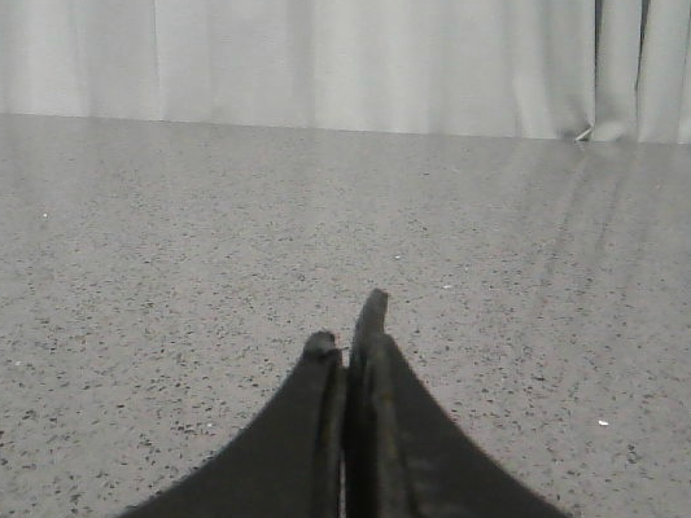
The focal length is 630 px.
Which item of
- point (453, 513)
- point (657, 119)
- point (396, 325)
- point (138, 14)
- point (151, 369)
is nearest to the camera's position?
point (453, 513)

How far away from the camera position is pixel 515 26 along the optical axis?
2.374ft

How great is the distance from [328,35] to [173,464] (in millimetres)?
599

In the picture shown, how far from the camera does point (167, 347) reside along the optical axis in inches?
12.04

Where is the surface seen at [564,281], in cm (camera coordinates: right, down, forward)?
(13.5, 1.4, 39.1)

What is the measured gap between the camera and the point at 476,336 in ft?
1.071

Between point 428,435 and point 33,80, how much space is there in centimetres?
80.6

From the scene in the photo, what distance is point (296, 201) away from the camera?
1.700ft

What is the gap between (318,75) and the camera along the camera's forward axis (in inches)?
29.55

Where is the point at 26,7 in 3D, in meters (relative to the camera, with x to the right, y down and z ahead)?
(-0.358, -0.283, 0.716)

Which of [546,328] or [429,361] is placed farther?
[546,328]

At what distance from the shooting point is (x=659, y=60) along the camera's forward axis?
0.743m

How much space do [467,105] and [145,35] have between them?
385 millimetres

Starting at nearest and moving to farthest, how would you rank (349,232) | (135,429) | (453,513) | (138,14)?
(453,513) < (135,429) < (349,232) < (138,14)

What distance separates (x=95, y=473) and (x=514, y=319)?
21.7cm

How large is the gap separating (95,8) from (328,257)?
0.493 m

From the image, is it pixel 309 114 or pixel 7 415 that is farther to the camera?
pixel 309 114

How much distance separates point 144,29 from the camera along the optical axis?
0.726 m

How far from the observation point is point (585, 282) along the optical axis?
0.390 metres

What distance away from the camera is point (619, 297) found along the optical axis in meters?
0.375

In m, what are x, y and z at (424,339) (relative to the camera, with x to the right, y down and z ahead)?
(0.040, 0.041, 0.321)

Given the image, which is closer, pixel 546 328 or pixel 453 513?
pixel 453 513

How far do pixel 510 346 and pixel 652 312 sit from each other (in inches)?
3.91
